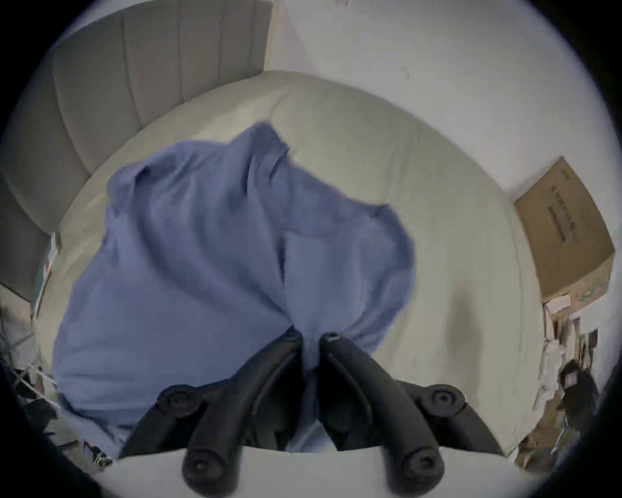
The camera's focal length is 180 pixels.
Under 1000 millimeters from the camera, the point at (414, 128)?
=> Yes.
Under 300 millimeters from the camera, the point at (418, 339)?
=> Yes.
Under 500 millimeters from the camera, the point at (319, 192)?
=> Yes.
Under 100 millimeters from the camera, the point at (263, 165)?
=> No.
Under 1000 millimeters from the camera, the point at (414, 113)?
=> Yes.
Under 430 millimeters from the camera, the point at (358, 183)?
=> Yes.
